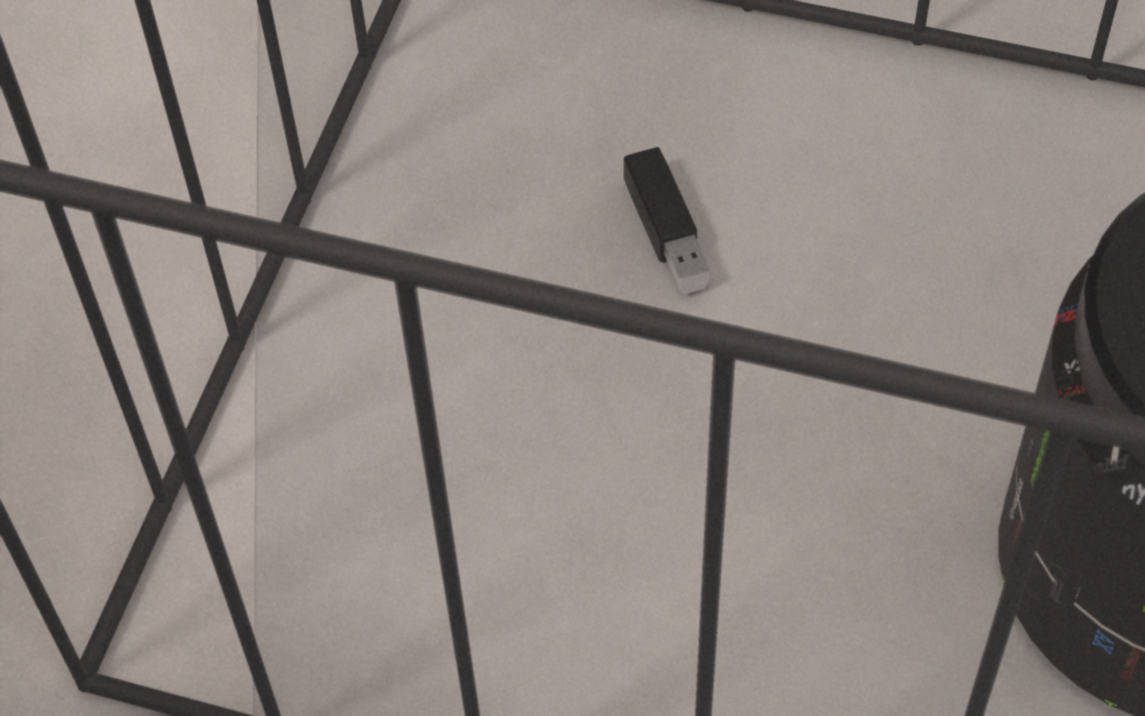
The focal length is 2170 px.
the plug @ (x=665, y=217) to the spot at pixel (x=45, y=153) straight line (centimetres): 17
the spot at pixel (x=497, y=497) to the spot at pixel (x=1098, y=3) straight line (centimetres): 22
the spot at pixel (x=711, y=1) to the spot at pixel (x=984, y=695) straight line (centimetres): 28
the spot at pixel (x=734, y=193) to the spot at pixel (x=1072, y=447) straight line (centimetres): 16
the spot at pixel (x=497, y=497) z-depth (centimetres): 51
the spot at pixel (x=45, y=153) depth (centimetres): 58
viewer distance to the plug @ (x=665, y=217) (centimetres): 54
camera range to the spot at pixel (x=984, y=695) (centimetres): 36
